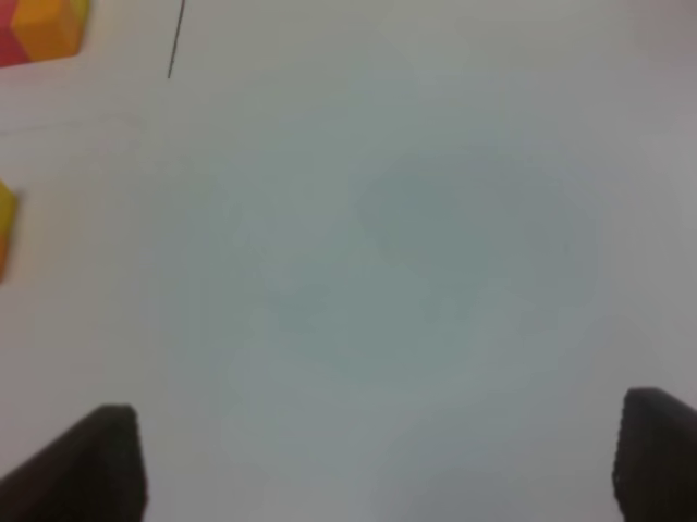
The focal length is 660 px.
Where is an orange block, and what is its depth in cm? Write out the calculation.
Location: (47, 26)
Opposite edges: (13, 30), (83, 30)
Span in pixels = 83 - 13 = 70 px
Real span ≈ 5.9 cm
Distance from the camera = focal length · real span / span in pixels = 660 · 5.9 / 70 = 55.6 cm
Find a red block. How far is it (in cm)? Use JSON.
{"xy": [13, 54], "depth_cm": 56.5}
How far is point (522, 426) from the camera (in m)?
0.354
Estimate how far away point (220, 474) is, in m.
0.357
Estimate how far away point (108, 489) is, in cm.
10.2
